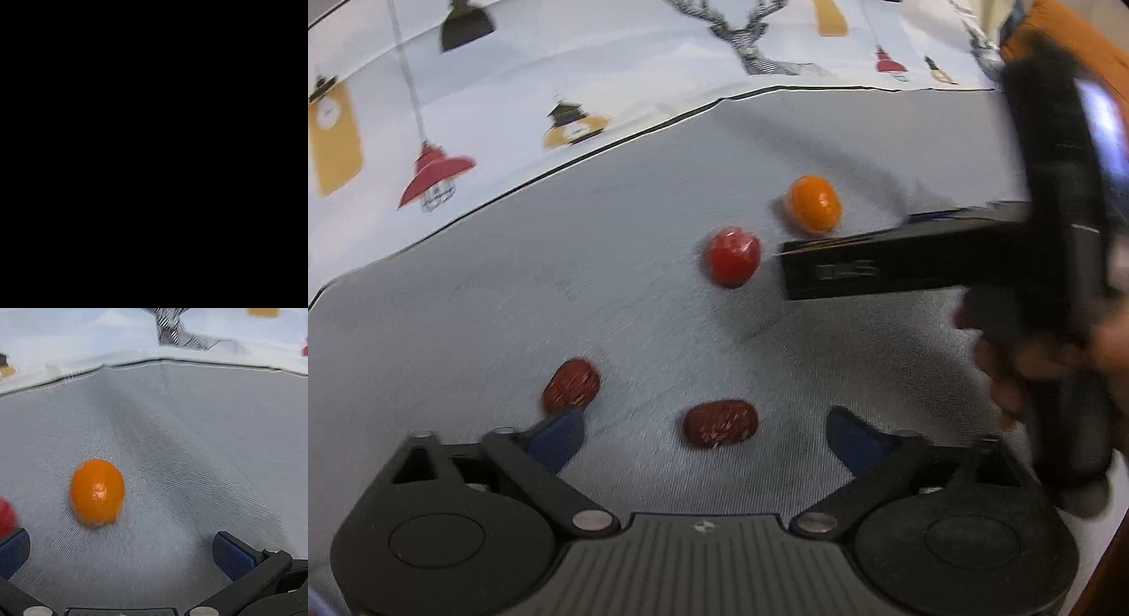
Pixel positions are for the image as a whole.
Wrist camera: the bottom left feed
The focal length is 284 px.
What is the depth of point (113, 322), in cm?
32.9
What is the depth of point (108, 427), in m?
0.224
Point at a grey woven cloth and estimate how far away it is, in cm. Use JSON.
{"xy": [237, 477], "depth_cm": 17.9}
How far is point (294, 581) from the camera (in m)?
0.076
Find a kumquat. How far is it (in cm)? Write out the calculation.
Pixel: (97, 492)
Edge pixels: (97, 458), (97, 525)
Size in the image = 525 − 458 = 67 px
Physical size ≈ 4.1 cm
Depth = focal length × physical size / size in the image = 284 × 4.1 / 67 = 17.4 cm
